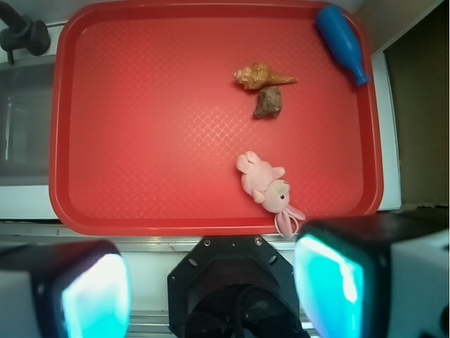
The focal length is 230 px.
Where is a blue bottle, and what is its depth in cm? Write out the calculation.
Location: (341, 40)
Opposite edges: (331, 52), (356, 39)
Apparent size = sqrt((356 - 331)**2 + (52 - 39)**2) = 28 px
Real size ~ 3.4 cm
Distance = focal length * real size / apparent size = 230 * 3.4 / 28 = 27.9 cm
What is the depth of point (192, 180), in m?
0.286
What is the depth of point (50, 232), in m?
0.278
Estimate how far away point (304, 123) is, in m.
0.297
